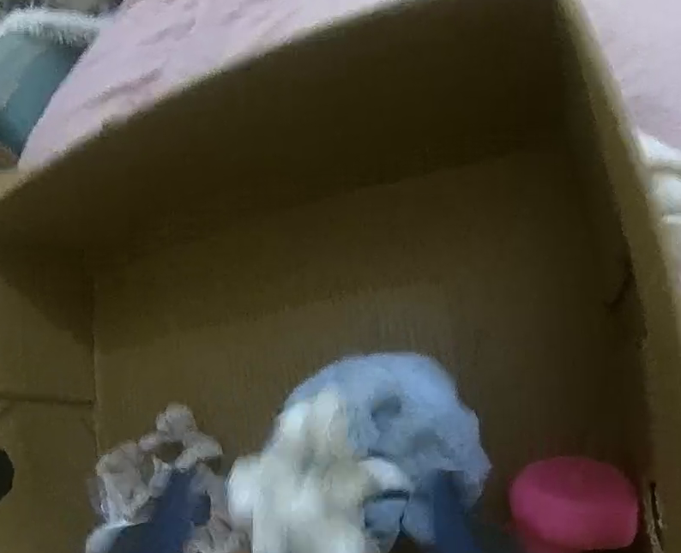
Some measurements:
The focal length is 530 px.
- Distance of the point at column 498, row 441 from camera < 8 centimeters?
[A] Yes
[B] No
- [B]
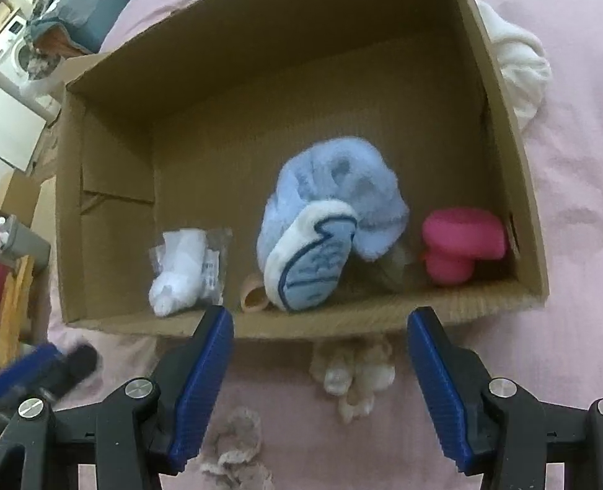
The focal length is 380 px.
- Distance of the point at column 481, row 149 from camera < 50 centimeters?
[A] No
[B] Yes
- [B]
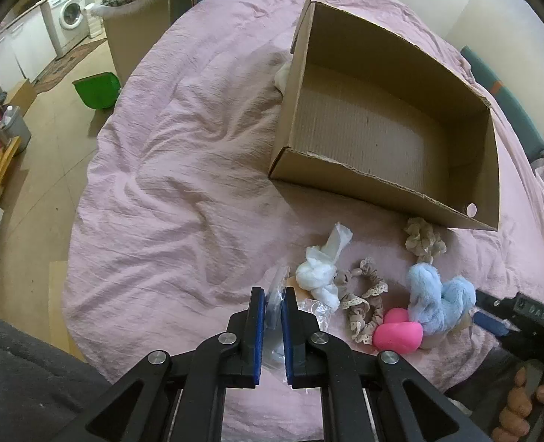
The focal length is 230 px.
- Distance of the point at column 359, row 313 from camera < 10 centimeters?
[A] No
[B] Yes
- [A]
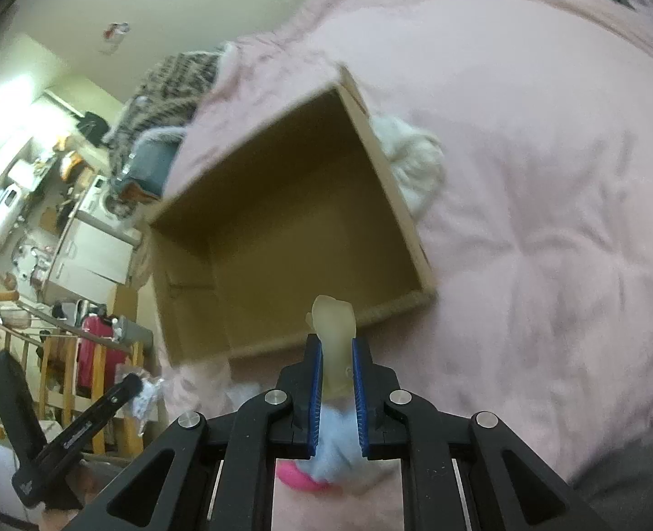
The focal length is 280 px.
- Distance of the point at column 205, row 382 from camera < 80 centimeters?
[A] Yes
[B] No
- [A]
